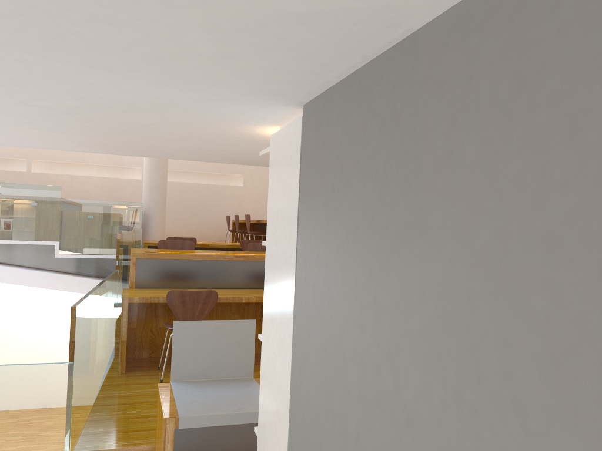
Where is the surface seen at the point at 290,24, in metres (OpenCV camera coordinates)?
(-0.02, -0.34, 0.87)

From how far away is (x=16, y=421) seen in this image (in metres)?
2.50

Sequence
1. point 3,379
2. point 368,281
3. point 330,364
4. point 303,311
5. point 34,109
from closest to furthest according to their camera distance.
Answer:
point 368,281 < point 330,364 < point 303,311 < point 34,109 < point 3,379

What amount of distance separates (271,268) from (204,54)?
0.83 m

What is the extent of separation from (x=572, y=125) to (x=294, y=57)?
62 cm

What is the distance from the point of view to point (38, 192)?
709cm

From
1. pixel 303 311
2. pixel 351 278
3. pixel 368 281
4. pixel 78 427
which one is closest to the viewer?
pixel 368 281

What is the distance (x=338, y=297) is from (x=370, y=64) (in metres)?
0.50

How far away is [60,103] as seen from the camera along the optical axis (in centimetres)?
157

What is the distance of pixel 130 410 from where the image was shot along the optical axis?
3.30m

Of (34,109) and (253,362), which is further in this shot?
(253,362)

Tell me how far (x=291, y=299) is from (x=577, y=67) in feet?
3.46

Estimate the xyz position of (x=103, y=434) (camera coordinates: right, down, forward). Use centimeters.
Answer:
(-110, 117, 291)

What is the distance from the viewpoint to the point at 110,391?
3634 millimetres

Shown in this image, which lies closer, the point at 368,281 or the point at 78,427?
the point at 368,281

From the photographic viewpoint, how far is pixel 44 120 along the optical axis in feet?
6.10

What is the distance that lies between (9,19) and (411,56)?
699mm

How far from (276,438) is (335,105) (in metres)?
1.01

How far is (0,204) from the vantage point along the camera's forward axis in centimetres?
692

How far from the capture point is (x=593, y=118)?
1.74 ft

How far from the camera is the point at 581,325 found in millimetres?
533

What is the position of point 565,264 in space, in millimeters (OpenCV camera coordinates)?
(282, 42, 556)

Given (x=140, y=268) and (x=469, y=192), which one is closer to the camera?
(x=469, y=192)
